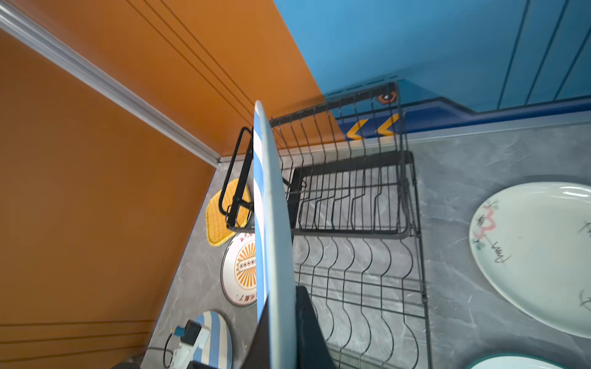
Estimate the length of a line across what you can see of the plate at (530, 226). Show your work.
True size ~ 18.6 cm
Opposite edges: (529, 183), (529, 315)
Size in pixels = 315 - 183 = 132 px
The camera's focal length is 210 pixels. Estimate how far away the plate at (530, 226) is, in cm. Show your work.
Distance from the camera = focal length * true size / size in pixels = 210 * 18.6 / 132 = 29.6 cm
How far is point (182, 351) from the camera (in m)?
0.386
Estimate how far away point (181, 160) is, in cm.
84.1
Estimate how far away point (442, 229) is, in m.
0.391
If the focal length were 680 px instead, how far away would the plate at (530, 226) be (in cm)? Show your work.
Distance from the camera = focal length * true size / size in pixels = 680 * 18.6 / 132 = 95.8 cm
